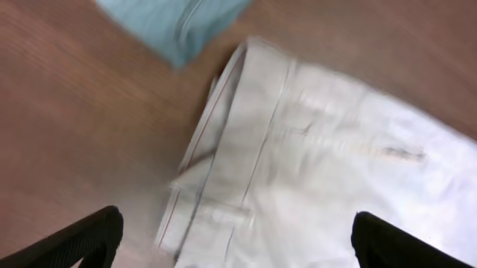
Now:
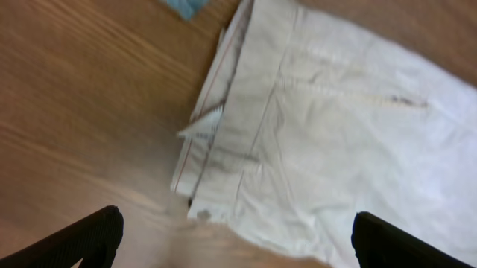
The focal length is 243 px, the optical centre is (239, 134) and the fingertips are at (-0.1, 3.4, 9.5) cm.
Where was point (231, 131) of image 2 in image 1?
[221, 182]
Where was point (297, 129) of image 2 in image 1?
[291, 181]
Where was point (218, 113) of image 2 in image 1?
[207, 163]
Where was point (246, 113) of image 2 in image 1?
[237, 163]
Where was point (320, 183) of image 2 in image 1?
[314, 237]
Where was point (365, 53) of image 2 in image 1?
[358, 104]
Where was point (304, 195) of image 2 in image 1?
[300, 249]
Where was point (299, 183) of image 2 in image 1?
[293, 237]
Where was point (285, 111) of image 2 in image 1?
[278, 161]
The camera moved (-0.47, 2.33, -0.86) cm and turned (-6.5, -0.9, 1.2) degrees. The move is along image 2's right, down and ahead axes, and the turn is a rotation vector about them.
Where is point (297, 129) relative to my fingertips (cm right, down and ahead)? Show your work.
Match in image 1: (291, 181)
Lens distortion: small
Without the rotation = (291, 181) rotated by (6.5, 0.9, -1.2) degrees = (295, 152)
Disparity in y = 152 − 129 = 23 px
Pixels from centre = 152 − 134 = 18 px
Depth = (focal length × move down − pixels from centre × move ahead) ÷ disparity = (243 × 2.33 − 18 × (-0.86)) ÷ 23 = (566.19 − (-15.48)) ÷ 23 = 581.67 ÷ 23 = 25.3 cm
Right of the camera = (x − centre x) × depth ÷ focal length = (297 − 239) × 25.3 ÷ 243 = 6.0 cm
Down from the camera = (y − centre y) × depth ÷ focal length = (129 − 134) × 25.3 ÷ 243 = -0.5 cm
Offset = (right, down, depth) − fingertips = (6.0, -0.5, 25.3) − (-0.1, 3.4, 9.5) = (6.1, -3.9, 15.8) cm
If I closed now, would that point be between the fingertips? no
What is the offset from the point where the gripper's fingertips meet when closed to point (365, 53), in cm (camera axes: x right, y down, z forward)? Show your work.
Match in image 1: (358, 104)
Lens distortion: small
Without the rotation = (358, 104) rotated by (6.5, 0.9, -1.2) degrees = (364, 73)
Disparity in y = 73 − 53 = 20 px
Pixels from centre = 73 − 134 = -61 px
Depth = (focal length × move down − pixels from centre × move ahead) ÷ disparity = (243 × 2.33 − (-61) × (-0.86)) ÷ 20 = (566.19 − 52.46) ÷ 20 = 513.73 ÷ 20 = 25.7 cm
Right of the camera ≈ 13.5 cm
Down from the camera ≈ -8.7 cm
Offset = (right, down, depth) − fingertips = (13.5, -8.7, 25.7) − (-0.1, 3.4, 9.5) = (13.6, -12.1, 16.2) cm
If I closed now, would that point be between the fingertips? no
